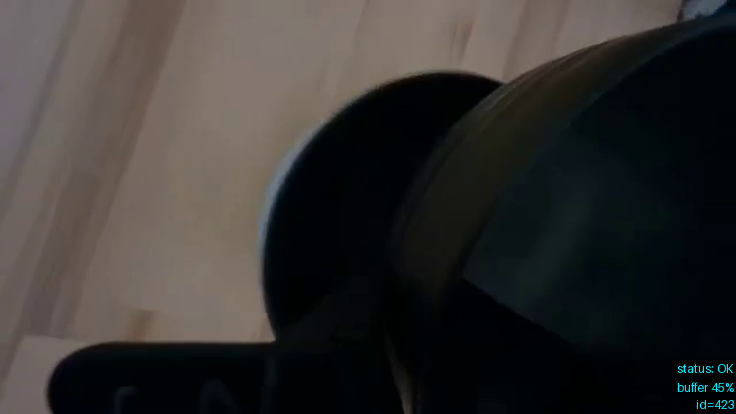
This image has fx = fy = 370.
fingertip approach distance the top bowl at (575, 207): 3.4 centimetres
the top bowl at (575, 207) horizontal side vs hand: right
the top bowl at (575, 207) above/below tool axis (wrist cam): 1.0 centimetres up
